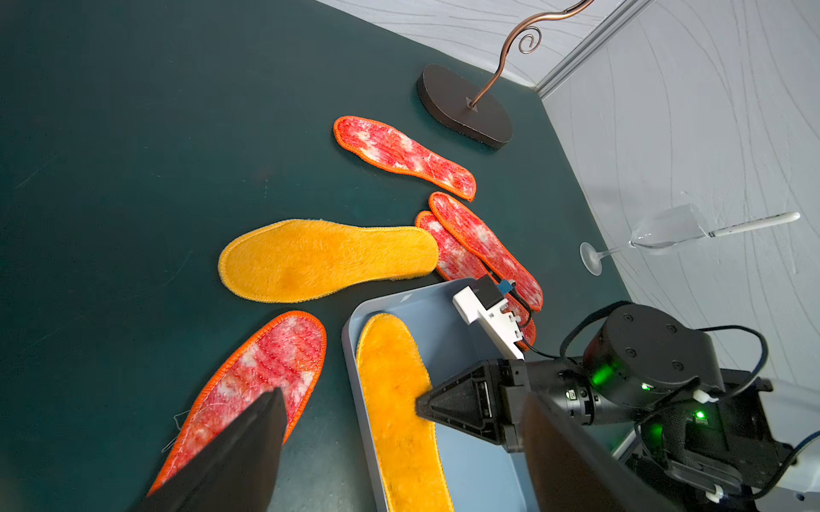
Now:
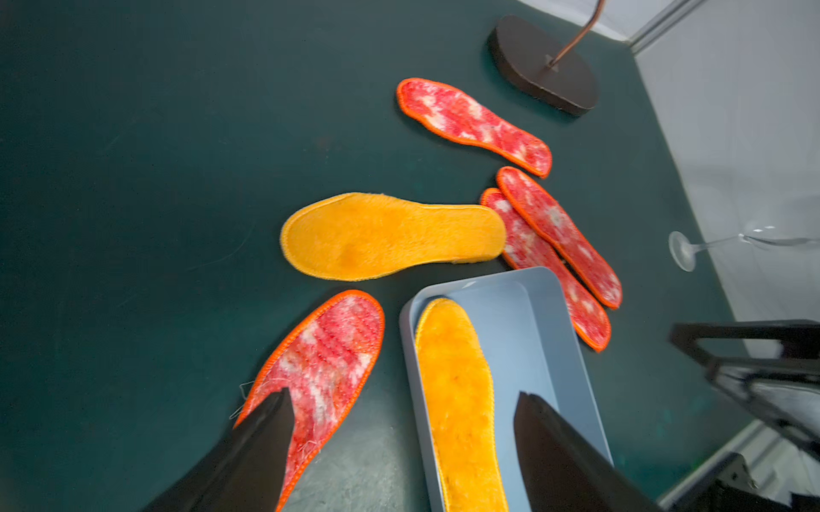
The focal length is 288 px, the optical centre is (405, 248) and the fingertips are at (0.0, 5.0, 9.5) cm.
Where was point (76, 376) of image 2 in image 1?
out of view
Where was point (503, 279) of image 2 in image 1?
[437, 292]
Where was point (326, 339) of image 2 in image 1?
[267, 360]
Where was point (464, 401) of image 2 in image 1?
[404, 408]
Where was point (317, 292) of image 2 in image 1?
[257, 315]
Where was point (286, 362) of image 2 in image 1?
[224, 387]
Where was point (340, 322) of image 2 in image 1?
[281, 343]
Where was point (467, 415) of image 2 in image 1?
[408, 421]
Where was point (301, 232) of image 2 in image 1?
[240, 259]
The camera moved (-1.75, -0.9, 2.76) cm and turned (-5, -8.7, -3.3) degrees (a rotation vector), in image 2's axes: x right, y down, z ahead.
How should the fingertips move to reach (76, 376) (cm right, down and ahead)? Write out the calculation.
Same point in image 1: out of view, so can't triangulate
Depth by eye ~ 17.8 cm
Right of the camera ~ -20.5 cm
Down from the camera ~ 7.5 cm
Offset = (right, down, depth) - fingertips = (-20.5, 7.5, 17.8) - (0.0, 5.0, 9.5) = (-20.5, 2.5, 8.3) cm
Between the fingers? no
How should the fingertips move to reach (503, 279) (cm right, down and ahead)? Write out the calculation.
Same point in image 1: (437, 292)
Lens distortion: small
Without the rotation = (437, 292) rotated by (5, 8.7, 3.3) degrees = (480, 270)
Parallax in x = 480 - 503 = -23 px
Pixels from centre = 480 - 405 = 75 px
Depth = (focal length * move right - pixels from centre * move ahead) / parallax = (288 * (-1.75) - 75 * 2.76) / (-23) = (-504 - 207) / (-23) = -711 / (-23) = 30.9 cm
Right of the camera = (x - centre x) * depth / focal length = (503 - 405) * 30.9 / 288 = 10.5 cm
Down from the camera = (y - centre y) * depth / focal length = (279 - 248) * 30.9 / 288 = 3.3 cm
Offset = (right, down, depth) - fingertips = (10.5, 3.3, 30.9) - (0.0, 5.0, 9.5) = (10.5, -1.7, 21.4) cm
Between the fingers? no
